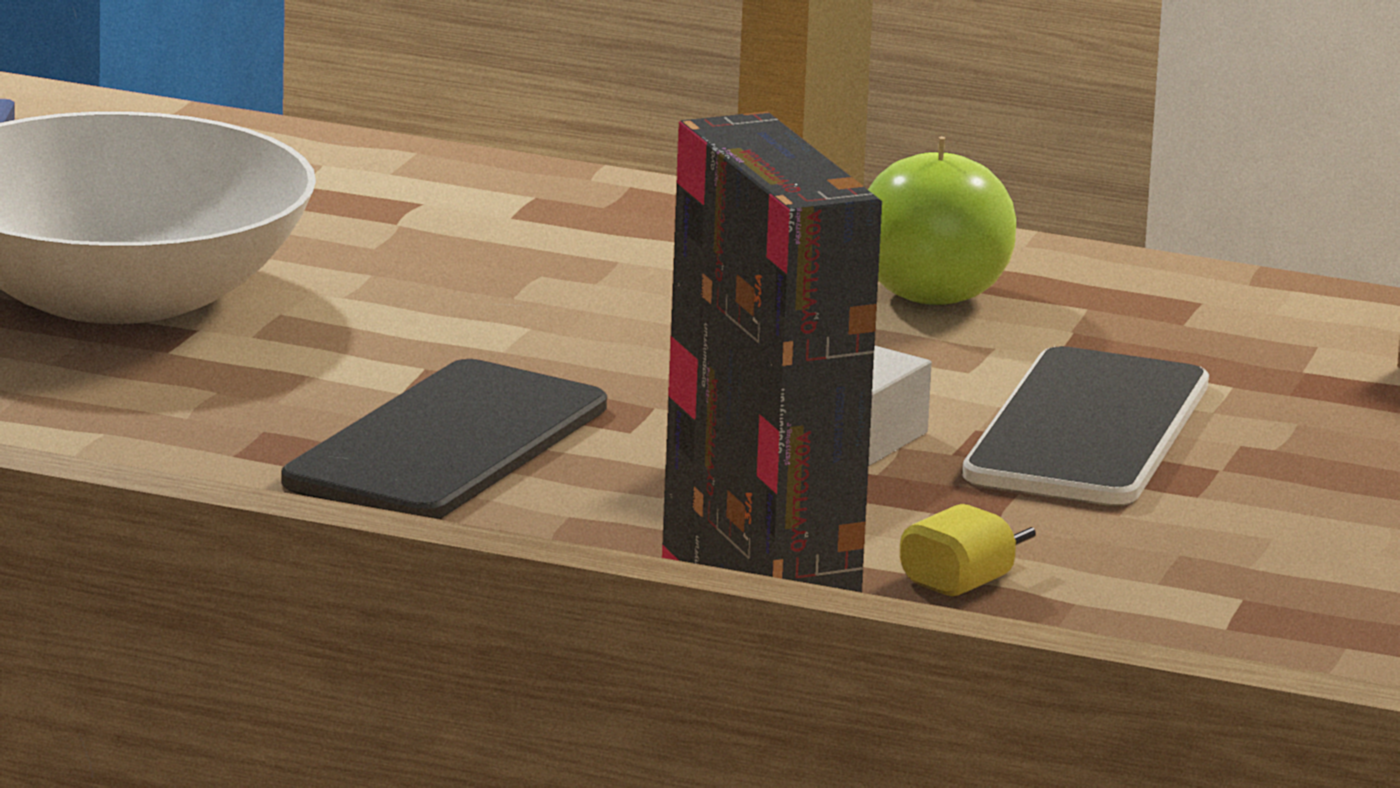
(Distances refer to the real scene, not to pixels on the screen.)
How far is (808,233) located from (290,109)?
320.9 centimetres

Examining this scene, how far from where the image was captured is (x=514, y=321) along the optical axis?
268.0 cm

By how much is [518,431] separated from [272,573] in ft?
1.16

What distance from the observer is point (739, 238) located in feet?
7.59

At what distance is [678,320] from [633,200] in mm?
454

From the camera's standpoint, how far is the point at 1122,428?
2.57 m

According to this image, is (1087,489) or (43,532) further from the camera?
(1087,489)

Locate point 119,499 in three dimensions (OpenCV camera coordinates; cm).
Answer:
(-20.6, 3.7, 221.1)

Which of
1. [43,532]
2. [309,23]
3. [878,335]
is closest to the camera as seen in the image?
[43,532]

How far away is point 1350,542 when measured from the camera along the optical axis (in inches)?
97.86

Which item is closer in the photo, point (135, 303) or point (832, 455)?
point (832, 455)

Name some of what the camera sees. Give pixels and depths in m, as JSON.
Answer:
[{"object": "plug", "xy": [959, 549], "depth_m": 2.408}, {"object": "bowl", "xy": [140, 198], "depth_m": 2.746}]

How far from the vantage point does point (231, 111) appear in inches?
115.06

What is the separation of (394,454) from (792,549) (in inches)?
9.84

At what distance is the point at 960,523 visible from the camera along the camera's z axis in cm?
242.3

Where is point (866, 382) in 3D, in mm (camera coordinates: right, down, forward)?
(62, -4, 2308)

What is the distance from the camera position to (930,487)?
8.277 feet

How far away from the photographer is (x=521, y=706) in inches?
85.99
